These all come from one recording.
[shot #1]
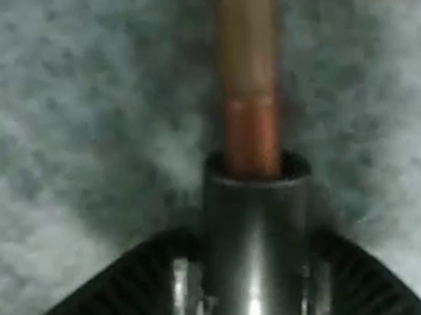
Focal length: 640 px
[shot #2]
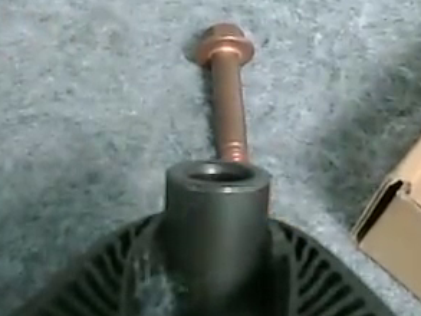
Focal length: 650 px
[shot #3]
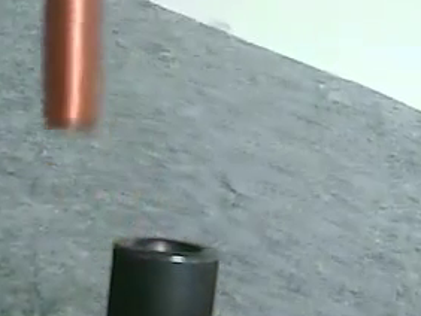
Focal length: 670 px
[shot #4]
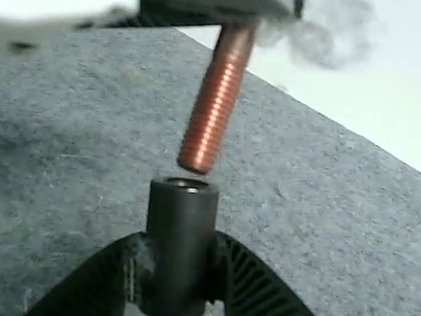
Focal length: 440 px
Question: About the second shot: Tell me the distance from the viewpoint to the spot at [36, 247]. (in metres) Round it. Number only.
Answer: 0.18

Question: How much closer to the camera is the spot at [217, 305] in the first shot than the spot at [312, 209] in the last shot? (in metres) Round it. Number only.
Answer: 0.23

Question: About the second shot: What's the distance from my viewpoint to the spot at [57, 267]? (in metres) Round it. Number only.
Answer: 0.18

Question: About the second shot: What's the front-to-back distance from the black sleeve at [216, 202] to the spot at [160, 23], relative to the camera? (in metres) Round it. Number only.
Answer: 0.12

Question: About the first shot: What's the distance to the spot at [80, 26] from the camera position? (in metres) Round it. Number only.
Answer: 0.12

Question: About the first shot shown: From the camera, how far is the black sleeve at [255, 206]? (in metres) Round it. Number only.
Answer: 0.10

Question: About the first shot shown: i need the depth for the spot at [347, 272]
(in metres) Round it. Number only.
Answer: 0.11

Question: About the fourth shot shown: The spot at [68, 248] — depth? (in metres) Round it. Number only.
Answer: 0.24

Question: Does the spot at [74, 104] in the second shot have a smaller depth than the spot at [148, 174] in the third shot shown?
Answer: yes

